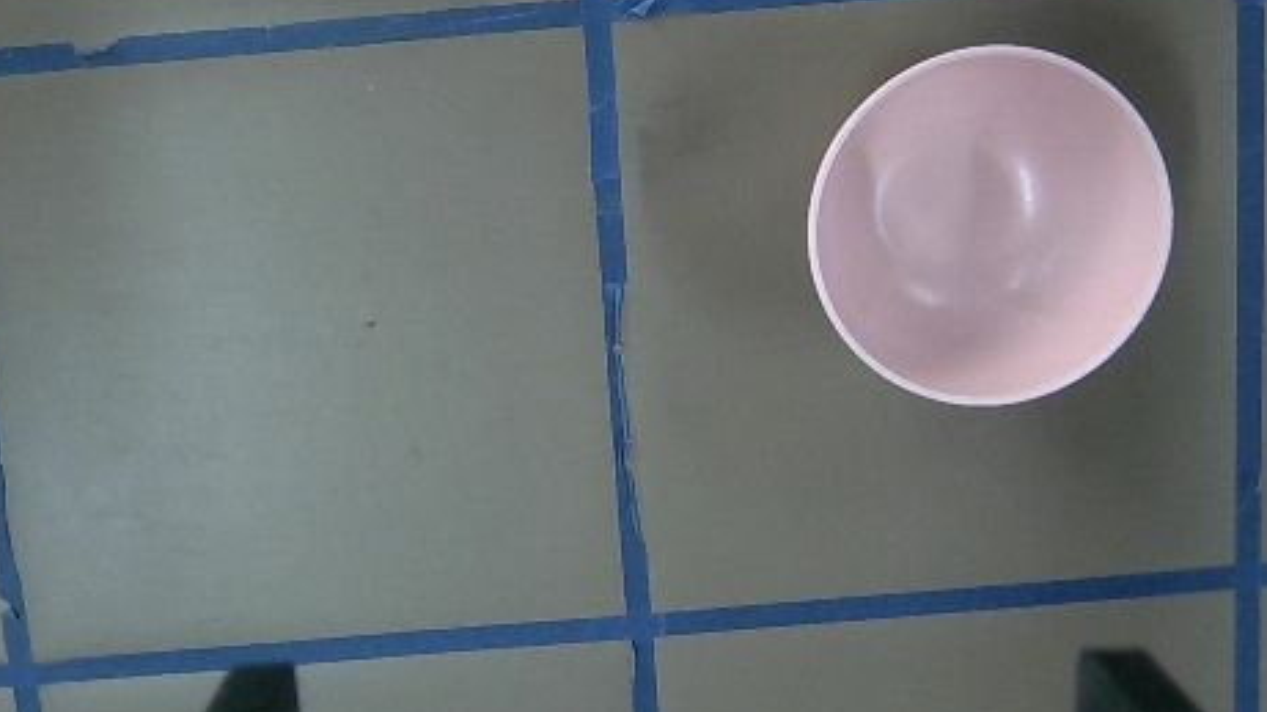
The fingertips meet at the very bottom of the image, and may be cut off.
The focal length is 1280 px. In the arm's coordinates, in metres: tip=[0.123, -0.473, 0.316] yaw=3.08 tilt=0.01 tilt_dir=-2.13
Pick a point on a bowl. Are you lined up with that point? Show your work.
Bowl: at (993, 196)
Where the gripper would land: (620, 301)
Gap right in the image ≈ 0.137 m
Gap up in the image ≈ 0.038 m
Image right, in the arm's axes = (cos(yaw), sin(yaw)) = (cos(3.08), sin(3.08)) = (-0.998, 0.062)
Image up, in the arm's axes = (-sin(yaw), cos(yaw)) = (-0.062, -0.998)
Move = gap right × image right + gap up × image up = 0.137 × (-0.998, 0.062) + 0.038 × (-0.062, -0.998) = (-0.139, -0.029) m
Target = tip + move = (0.123, -0.473) + (-0.139, -0.029) = (-0.016, -0.502) m
Length of the move = √((-0.139)² + (-0.029)²) = 0.142 m
Lined up (within 0.02 m)? 0.142 ≥ 0.02, so no
